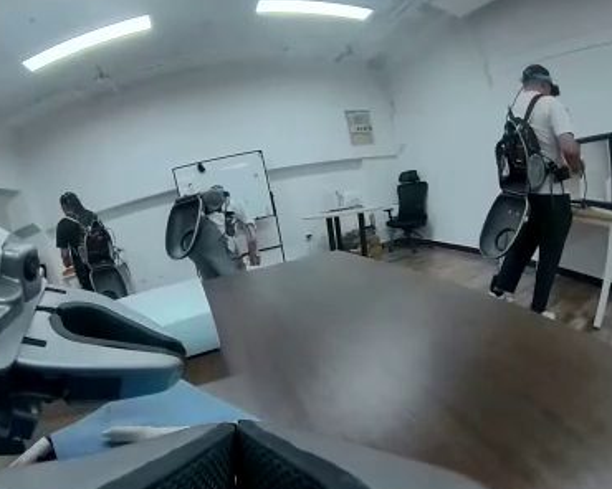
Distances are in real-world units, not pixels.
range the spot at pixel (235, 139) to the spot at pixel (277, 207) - 1.09 m.
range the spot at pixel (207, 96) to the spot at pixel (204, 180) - 1.21 m.
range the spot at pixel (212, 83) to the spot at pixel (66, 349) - 3.96 m.
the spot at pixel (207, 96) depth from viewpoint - 3.10 m.
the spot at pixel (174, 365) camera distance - 0.12 m.
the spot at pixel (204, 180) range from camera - 3.06 m.
